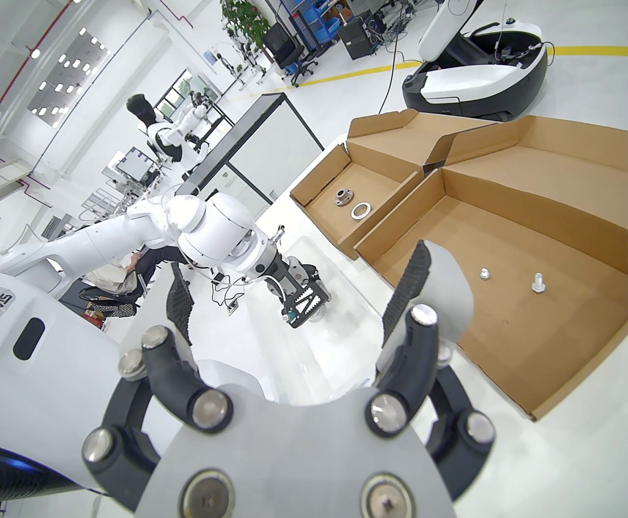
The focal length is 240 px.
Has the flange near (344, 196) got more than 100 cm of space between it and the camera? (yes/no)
No

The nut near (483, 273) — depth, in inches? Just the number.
13

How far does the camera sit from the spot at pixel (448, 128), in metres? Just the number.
0.59

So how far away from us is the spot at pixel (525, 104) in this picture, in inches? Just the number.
44

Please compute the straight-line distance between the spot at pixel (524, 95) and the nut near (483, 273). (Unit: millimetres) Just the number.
1432

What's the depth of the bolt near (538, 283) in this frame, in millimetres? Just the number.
286

